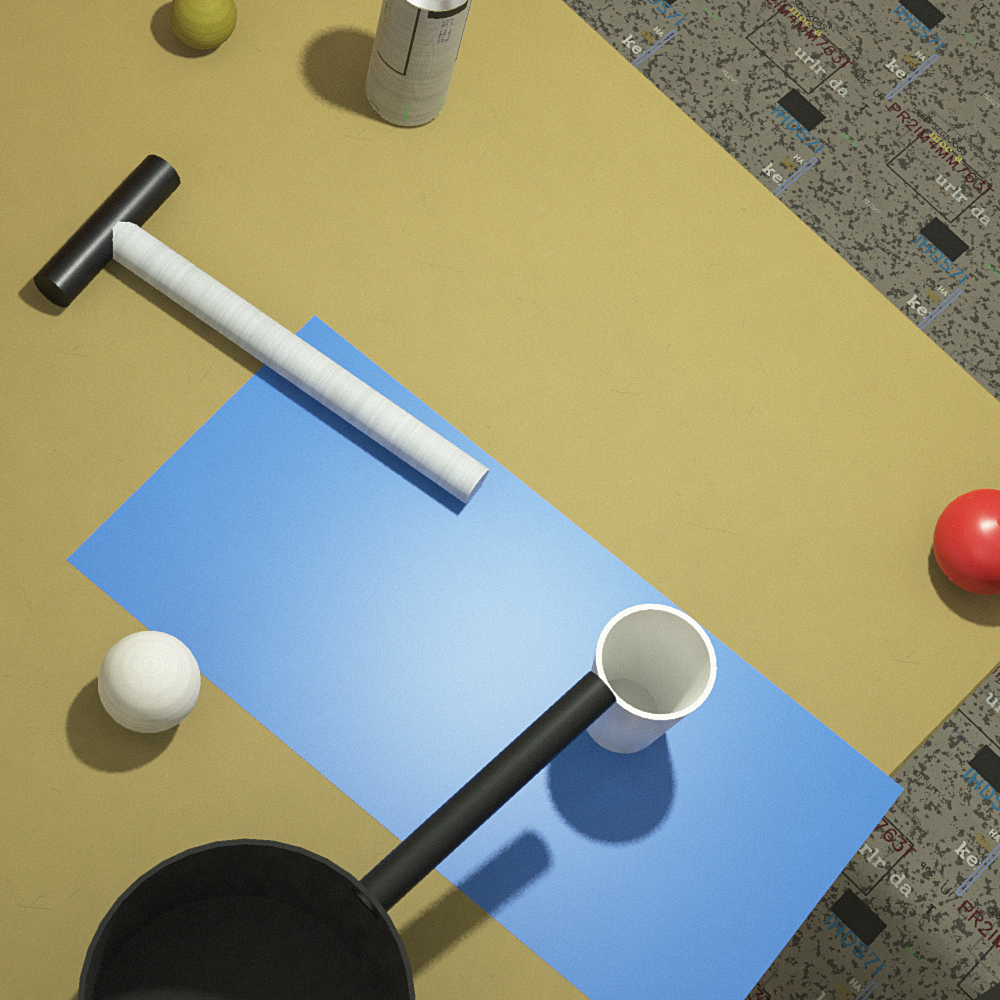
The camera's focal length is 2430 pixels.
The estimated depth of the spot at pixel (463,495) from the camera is 1.45 m.
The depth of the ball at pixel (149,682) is 1.33 m.
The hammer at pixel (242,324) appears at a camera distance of 1.46 m.
